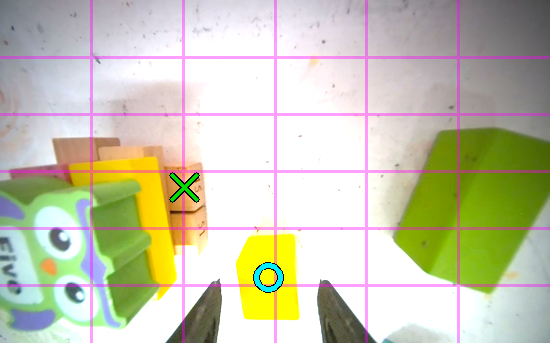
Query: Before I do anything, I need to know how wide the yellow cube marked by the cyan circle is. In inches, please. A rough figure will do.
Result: 1
